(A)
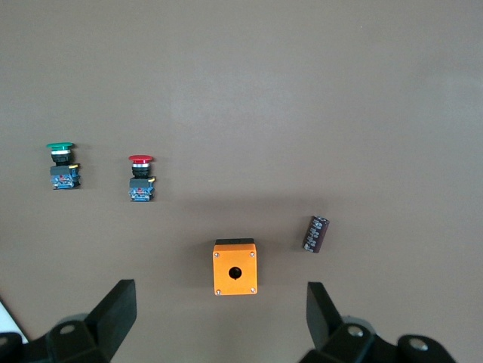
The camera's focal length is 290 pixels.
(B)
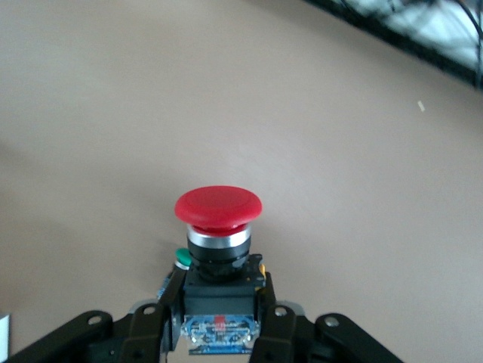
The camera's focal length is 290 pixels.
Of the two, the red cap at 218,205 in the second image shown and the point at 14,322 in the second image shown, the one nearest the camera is the red cap at 218,205 in the second image shown.
